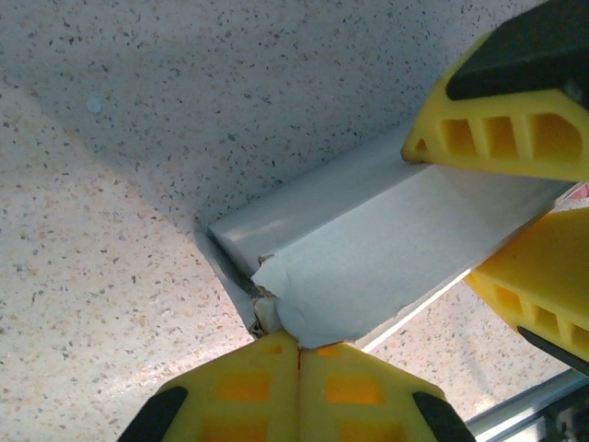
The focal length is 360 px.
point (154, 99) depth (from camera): 194 mm
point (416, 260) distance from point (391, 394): 43 mm
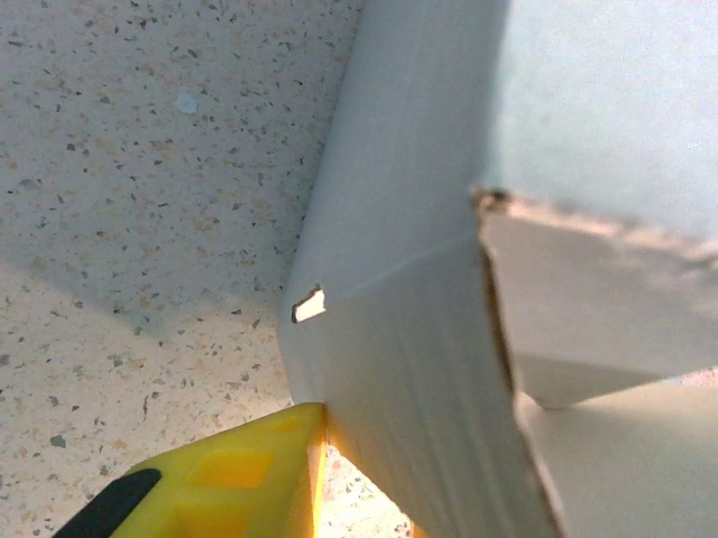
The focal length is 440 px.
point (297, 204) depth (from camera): 163 mm
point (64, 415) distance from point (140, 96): 107 mm
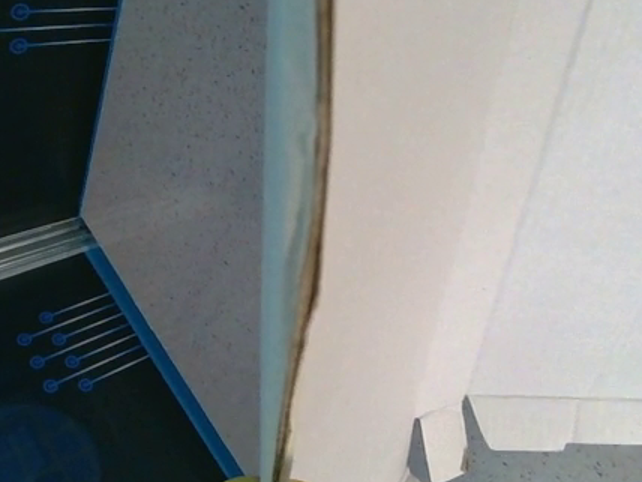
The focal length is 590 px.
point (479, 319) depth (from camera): 241 mm
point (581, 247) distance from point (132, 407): 643 mm
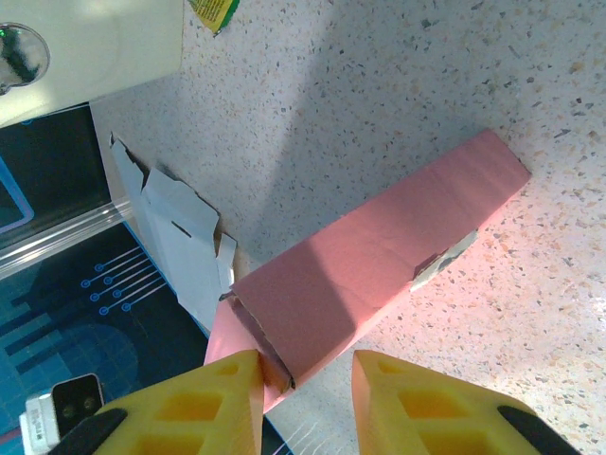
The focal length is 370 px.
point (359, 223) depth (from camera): 112 mm
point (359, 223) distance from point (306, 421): 511 mm
